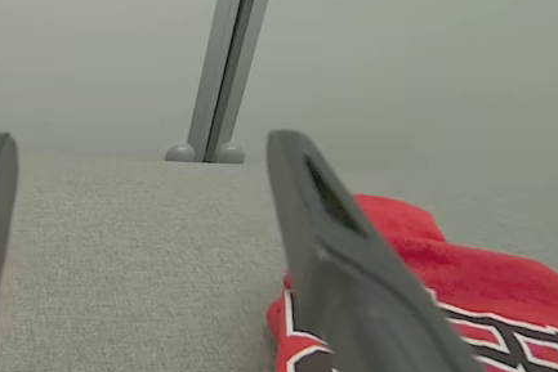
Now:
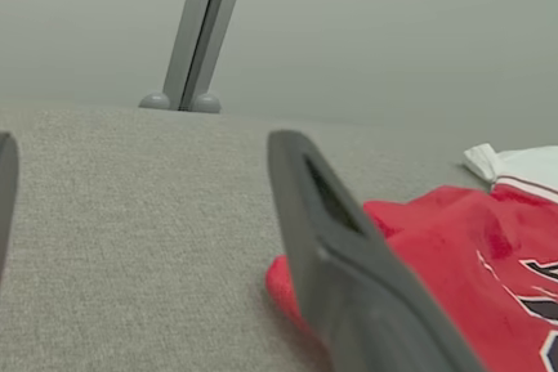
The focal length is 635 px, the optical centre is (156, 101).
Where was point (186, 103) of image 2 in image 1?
[210, 154]
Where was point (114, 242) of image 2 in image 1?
[138, 289]
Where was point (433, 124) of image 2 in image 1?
[457, 164]
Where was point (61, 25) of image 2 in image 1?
[88, 83]
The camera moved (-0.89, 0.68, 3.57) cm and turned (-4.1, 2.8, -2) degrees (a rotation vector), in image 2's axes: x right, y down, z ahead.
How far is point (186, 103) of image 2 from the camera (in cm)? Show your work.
In image 1: (210, 154)
Lens distortion: small
Without the rotation = (210, 154) rotated by (4.1, -2.8, 2) degrees = (178, 110)
Parallax in x = 178 - 186 = -8 px, too small to triangulate
Depth ≈ 83.6 cm
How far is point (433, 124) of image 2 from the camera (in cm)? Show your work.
In image 1: (457, 164)
Lens distortion: small
Without the rotation = (457, 164) rotated by (4.1, -2.8, 2) degrees = (417, 127)
Parallax in x = 417 - 433 = -16 px
Pixels from centre = 417 - 156 = 261 px
Depth = (focal length × move right - pixels from centre × move ahead) / parallax = (635 × (-0.89) - 261 × 3.57) / (-16) = (-565.15 - 931.77) / (-16) = -1496.92 / (-16) = 93.6 cm
